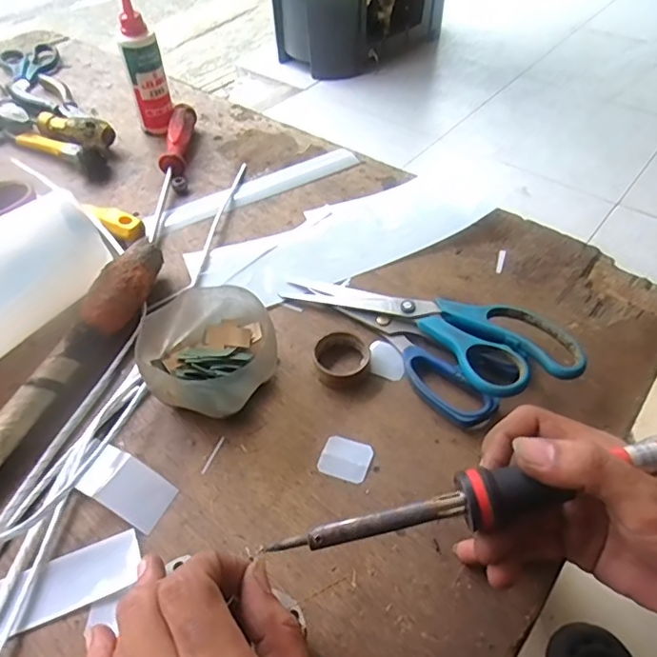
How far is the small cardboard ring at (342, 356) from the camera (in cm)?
40.7
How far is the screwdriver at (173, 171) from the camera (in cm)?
56.8
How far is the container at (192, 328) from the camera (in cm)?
39.2
